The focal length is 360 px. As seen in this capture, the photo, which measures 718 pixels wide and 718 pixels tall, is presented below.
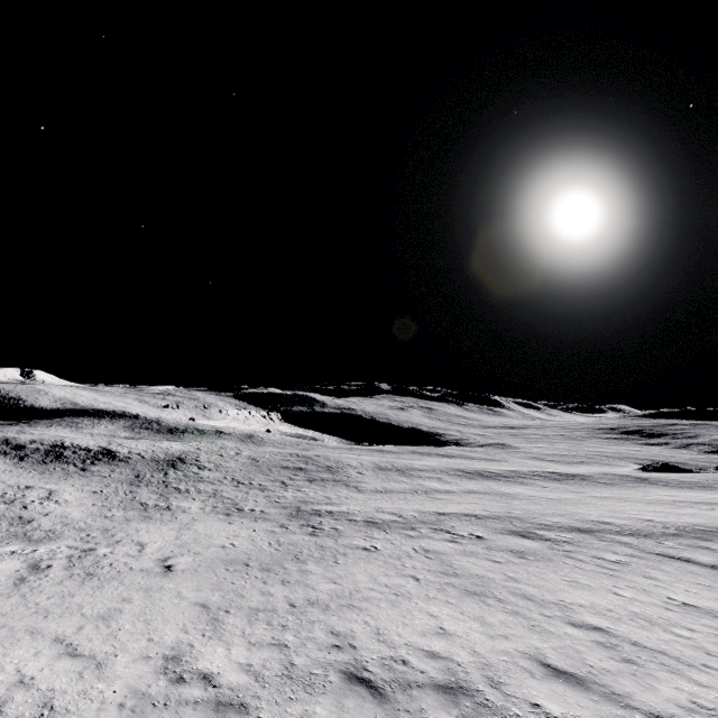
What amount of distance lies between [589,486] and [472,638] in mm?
44878

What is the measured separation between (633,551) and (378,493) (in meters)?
22.0

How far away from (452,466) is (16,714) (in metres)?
57.6

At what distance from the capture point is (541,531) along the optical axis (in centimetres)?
1973

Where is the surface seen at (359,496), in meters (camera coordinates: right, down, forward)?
(0.05, 12.57, 32.84)

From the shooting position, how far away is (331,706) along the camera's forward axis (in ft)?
21.0

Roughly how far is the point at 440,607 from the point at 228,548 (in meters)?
10.8

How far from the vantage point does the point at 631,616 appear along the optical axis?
33.0ft

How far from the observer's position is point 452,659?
7.91m

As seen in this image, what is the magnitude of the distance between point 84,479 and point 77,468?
5.63 meters

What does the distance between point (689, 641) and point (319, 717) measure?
9244mm

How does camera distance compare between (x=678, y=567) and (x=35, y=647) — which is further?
(x=678, y=567)

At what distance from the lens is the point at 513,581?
1250 cm

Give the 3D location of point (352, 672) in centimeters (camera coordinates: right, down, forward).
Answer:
(-13, 648, 742)

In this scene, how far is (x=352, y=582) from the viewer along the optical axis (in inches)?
486

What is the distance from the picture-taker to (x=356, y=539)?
18125 millimetres

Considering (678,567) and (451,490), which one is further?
(451,490)

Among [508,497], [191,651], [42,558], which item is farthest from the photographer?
[508,497]

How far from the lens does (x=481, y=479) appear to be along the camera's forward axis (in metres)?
46.7

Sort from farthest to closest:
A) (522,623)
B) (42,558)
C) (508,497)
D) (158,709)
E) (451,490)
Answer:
(451,490)
(508,497)
(42,558)
(522,623)
(158,709)

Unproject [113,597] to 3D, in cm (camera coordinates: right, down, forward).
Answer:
(-760, 739, 1113)

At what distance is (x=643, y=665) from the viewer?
25.6 ft

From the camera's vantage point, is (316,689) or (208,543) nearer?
(316,689)
